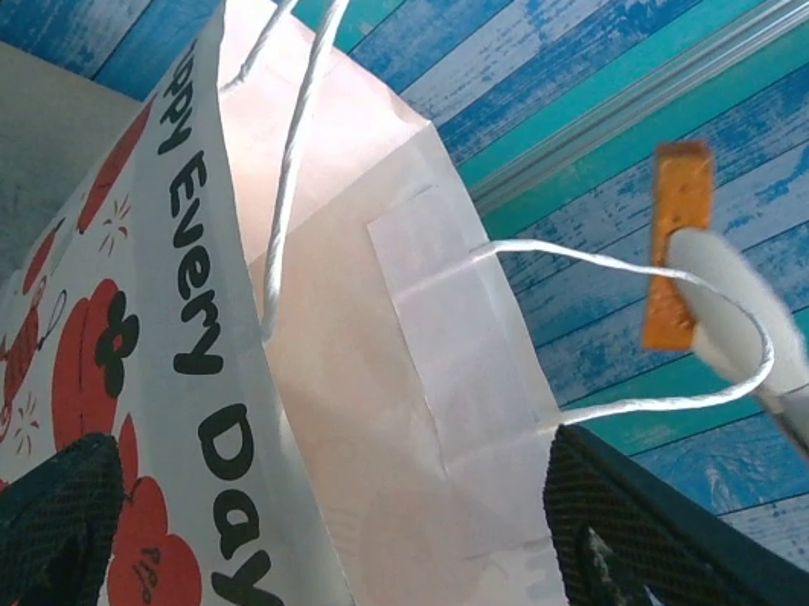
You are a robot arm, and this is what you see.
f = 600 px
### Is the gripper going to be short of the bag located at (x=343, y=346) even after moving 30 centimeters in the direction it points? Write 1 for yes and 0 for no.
0

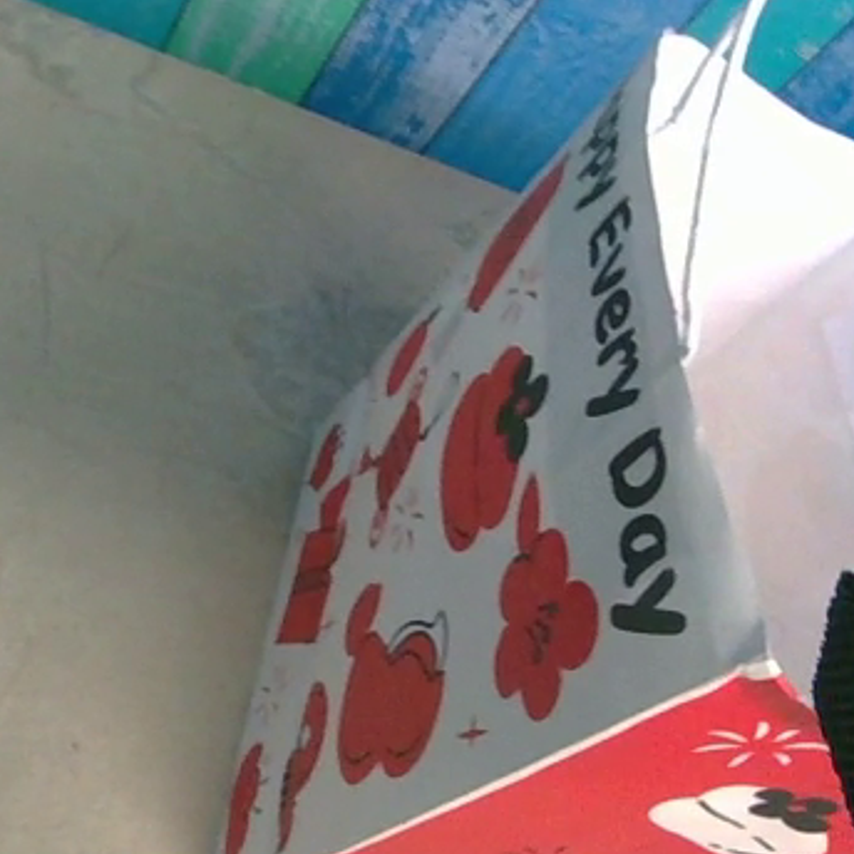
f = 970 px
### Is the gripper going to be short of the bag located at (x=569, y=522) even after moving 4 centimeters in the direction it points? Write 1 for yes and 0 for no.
1

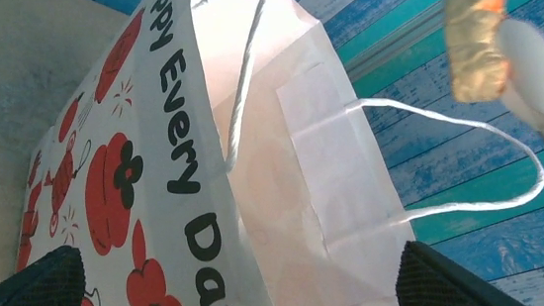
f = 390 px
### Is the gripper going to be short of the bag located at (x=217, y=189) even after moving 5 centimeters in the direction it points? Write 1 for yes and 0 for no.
0

